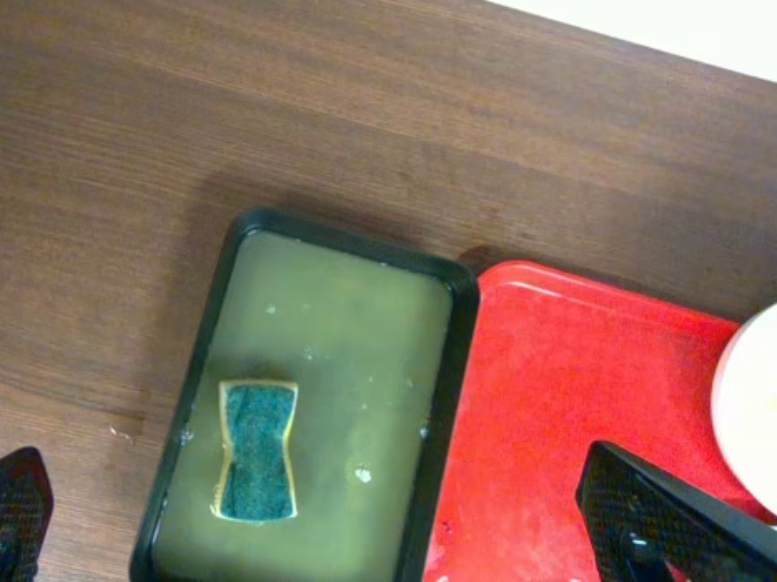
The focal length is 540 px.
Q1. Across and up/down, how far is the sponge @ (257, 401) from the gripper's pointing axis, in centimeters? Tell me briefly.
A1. Go 4.3 centimeters left and 16.3 centimeters down.

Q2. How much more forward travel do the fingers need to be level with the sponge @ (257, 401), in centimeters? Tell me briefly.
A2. Around 22.6 centimeters to go.

